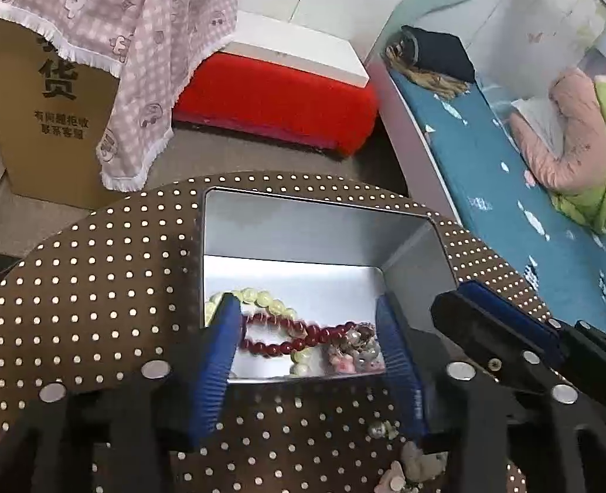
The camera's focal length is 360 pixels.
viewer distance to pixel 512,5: 116.6 centimetres
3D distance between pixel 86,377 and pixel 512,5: 185.8 centimetres
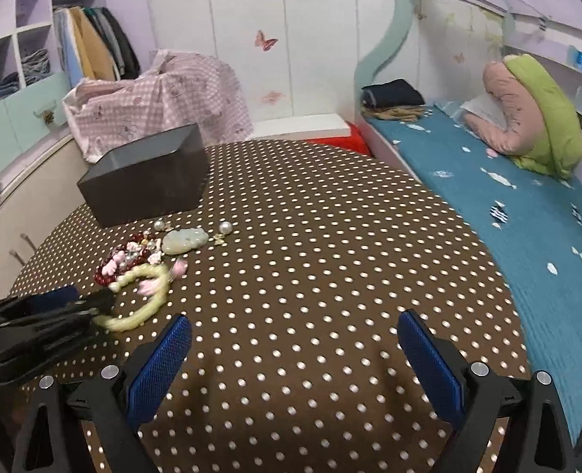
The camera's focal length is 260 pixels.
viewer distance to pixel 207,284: 19.0 centimetres
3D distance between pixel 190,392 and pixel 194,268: 10.2 centimetres
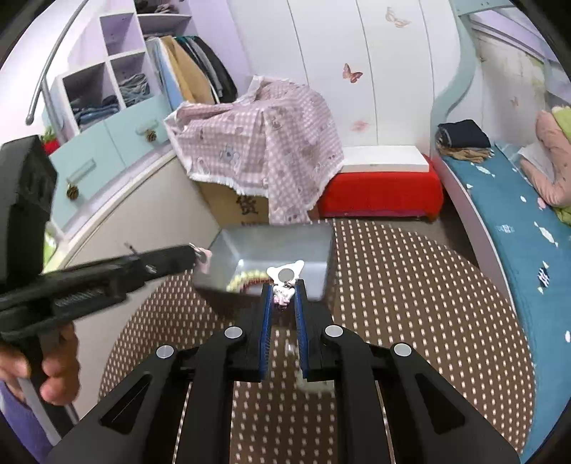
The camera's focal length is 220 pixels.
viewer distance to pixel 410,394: 4.0 centimetres
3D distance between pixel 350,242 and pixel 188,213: 84.4 centimetres
